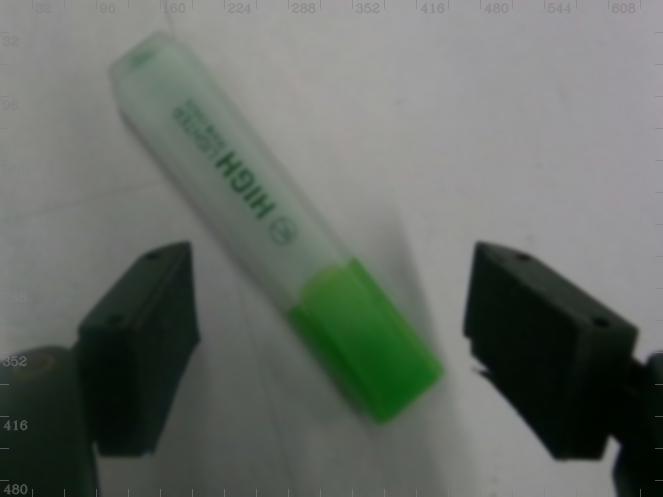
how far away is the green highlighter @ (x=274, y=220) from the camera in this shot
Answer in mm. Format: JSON {"estimate_mm": 115}
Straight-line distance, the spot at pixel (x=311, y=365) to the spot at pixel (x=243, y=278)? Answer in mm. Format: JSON {"estimate_mm": 32}
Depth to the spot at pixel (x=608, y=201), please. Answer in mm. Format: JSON {"estimate_mm": 141}
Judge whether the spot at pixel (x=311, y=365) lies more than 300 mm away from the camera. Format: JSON {"estimate": false}
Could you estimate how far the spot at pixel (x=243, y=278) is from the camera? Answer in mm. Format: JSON {"estimate_mm": 127}
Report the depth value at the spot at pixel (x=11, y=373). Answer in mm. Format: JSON {"estimate_mm": 59}
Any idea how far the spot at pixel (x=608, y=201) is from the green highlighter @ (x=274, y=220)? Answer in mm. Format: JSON {"estimate_mm": 100}
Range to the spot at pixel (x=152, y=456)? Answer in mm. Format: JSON {"estimate_mm": 123}
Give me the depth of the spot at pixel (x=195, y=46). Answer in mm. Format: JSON {"estimate_mm": 129}
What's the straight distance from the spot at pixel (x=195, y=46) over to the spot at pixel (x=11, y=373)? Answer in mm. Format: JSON {"estimate_mm": 104}
